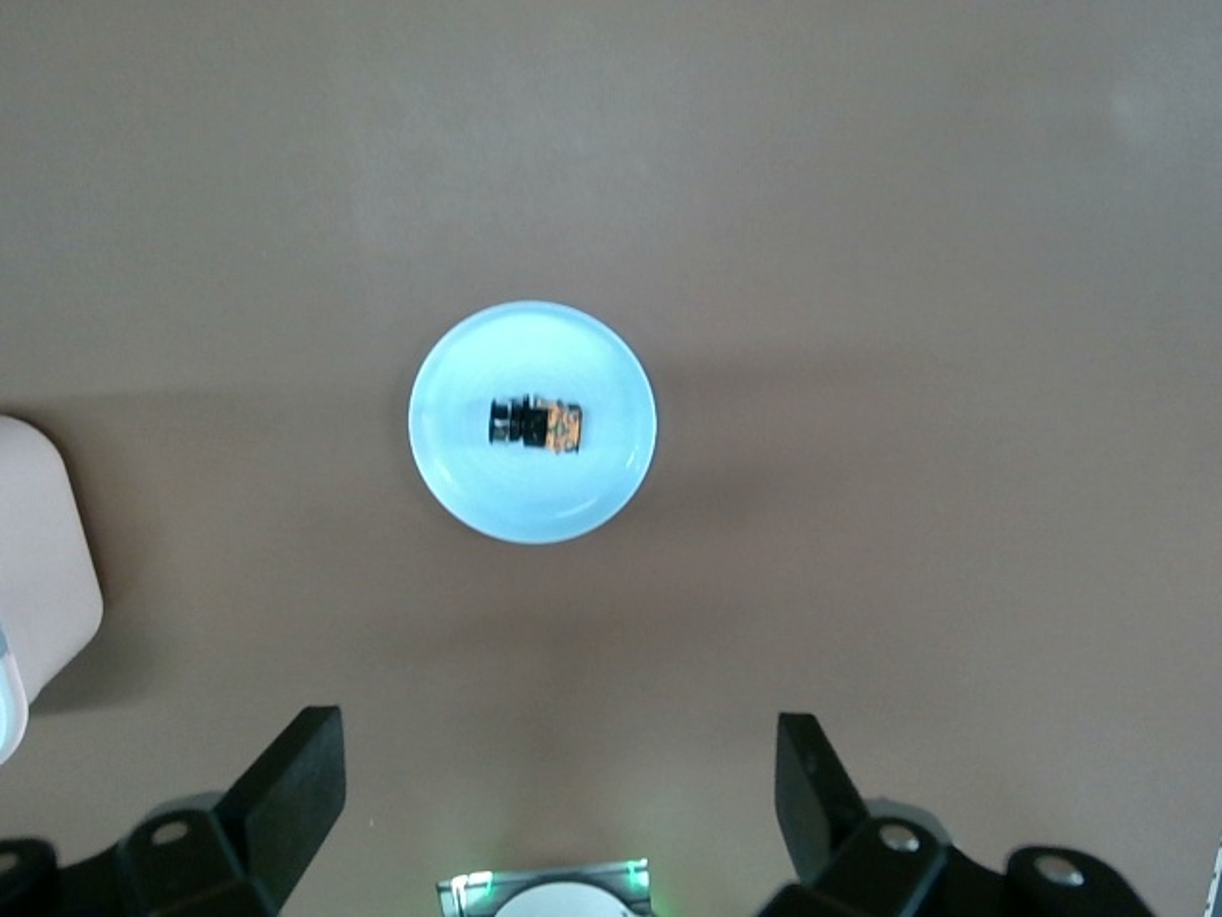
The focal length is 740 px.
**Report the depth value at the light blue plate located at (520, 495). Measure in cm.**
about 58.3cm

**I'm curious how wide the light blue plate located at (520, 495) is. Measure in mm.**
about 185mm

